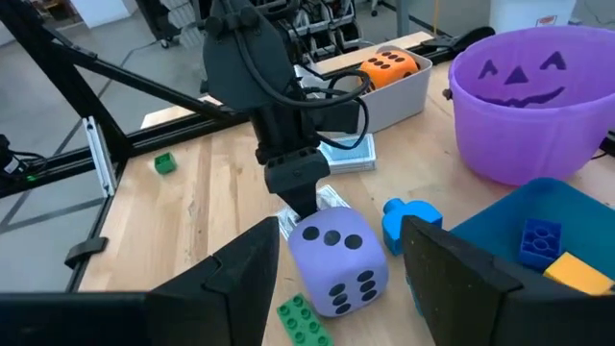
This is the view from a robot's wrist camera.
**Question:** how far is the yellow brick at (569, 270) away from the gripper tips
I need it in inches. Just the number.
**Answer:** 11.1

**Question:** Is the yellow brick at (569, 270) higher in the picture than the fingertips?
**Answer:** no

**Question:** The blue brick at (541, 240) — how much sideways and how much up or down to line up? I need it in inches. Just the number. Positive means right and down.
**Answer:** (+8.7, +4.4)

